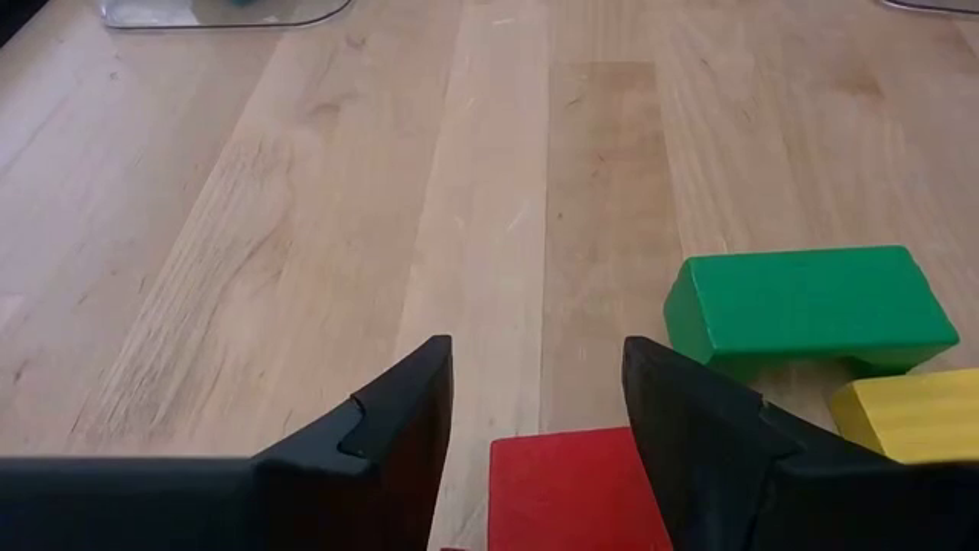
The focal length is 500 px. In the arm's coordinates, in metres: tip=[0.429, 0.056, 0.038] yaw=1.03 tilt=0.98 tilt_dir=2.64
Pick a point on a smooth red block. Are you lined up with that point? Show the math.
Smooth red block: at (574, 489)
Where the gripper would land if lowered straight down: (537, 429)
Error right in the image ≈ 0.008 m
Error up in the image ≈ -0.020 m
Image right, in the arm's axes = (cos(yaw), sin(yaw)) = (cos(1.03), sin(1.03)) = (0.515, 0.857)
Image up, in the arm's axes = (-sin(yaw), cos(yaw)) = (-0.857, 0.515)
Move = error right × image right + error up × image up = 0.008 × (0.515, 0.857) + (-0.020) × (-0.857, 0.515) = (0.021, -0.003) m
New position = tip + move = (0.429, 0.056) + (0.021, -0.003) = (0.450, 0.053) m
Length of the move = √(0.021² + (-0.003)²) = 0.021 m
Lined up (within 0.02 m)? 0.021 ≥ 0.02, so no
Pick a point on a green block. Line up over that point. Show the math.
Green block: at (803, 306)
Where the gripper would land if lowered straight down: (537, 429)
Error right in the image ≈ 0.070 m
Error up in the image ≈ 0.020 m
Image right, in the arm's axes = (cos(yaw), sin(yaw)) = (cos(1.03), sin(1.03)) = (0.515, 0.857)
Image up, in the arm's axes = (-sin(yaw), cos(yaw)) = (-0.857, 0.515)
Move = error right × image right + error up × image up = 0.070 × (0.515, 0.857) + 0.020 × (-0.857, 0.515) = (0.019, 0.070) m
New position = tip + move = (0.429, 0.056) + (0.019, 0.070) = (0.448, 0.126) m
Length of the move = √(0.019² + 0.070²) = 0.073 m
Lined up before the move (within 0.02 m)? 0.073 ≥ 0.02, so no
